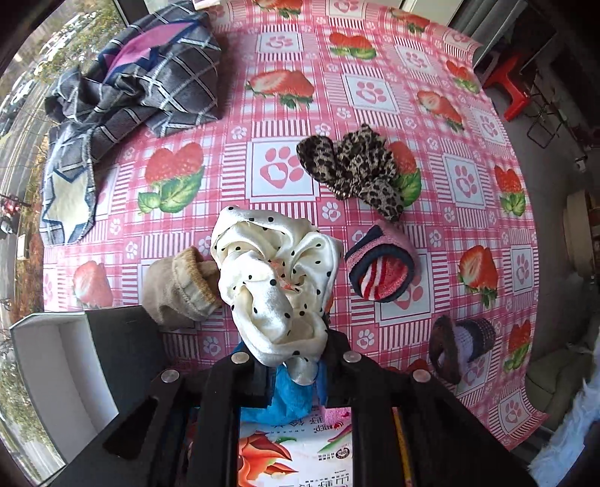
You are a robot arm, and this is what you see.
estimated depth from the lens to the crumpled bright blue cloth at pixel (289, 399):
15.2 cm
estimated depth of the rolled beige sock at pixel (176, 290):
15.8 cm
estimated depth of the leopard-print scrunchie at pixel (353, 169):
18.7 cm
